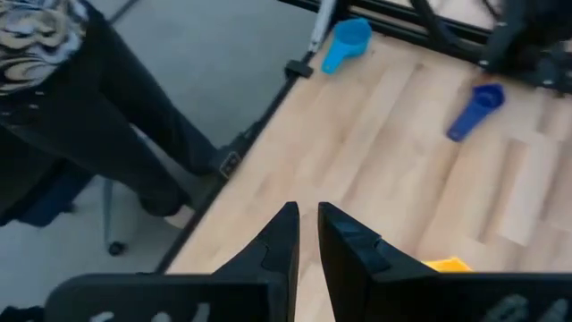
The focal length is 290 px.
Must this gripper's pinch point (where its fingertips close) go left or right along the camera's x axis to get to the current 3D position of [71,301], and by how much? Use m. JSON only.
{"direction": "left", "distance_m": 0.037}

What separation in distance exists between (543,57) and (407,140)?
0.284 meters

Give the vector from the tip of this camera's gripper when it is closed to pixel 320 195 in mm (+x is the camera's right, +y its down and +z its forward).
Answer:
(53, 37, 394)

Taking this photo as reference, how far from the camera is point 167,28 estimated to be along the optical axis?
175.2cm

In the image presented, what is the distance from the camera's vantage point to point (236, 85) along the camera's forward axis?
4.992 ft

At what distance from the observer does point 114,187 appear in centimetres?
136.4

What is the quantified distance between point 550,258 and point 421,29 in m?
0.468

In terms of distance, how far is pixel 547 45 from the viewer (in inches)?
18.97

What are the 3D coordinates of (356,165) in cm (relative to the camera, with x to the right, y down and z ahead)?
(12.8, 0.3, 51.7)

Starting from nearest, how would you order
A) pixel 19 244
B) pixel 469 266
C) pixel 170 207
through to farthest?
pixel 469 266, pixel 170 207, pixel 19 244

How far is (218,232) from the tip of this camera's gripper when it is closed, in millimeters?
420

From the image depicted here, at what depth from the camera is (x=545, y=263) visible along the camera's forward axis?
1.395ft

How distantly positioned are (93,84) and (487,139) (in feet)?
2.644

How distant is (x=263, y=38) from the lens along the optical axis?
5.344 ft

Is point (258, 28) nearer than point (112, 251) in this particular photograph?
No

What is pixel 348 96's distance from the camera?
57.4cm

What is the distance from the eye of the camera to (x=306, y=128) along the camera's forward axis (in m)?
0.556

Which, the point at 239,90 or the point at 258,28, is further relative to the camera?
the point at 258,28

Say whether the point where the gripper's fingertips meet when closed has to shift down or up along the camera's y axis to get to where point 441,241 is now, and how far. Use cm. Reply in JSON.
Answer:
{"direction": "down", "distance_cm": 10.4}

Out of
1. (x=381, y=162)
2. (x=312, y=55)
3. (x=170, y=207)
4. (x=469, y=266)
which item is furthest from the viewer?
(x=170, y=207)

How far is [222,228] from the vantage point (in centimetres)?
50.0

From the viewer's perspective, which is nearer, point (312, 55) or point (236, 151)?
point (236, 151)

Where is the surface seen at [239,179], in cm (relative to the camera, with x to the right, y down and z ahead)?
(-8.2, 2.9, 53.1)

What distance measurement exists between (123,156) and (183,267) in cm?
44.4

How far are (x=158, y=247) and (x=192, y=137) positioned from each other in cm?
51.4

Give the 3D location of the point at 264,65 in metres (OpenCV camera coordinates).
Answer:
(-0.101, -0.522, 1.550)

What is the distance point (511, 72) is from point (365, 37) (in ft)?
0.904
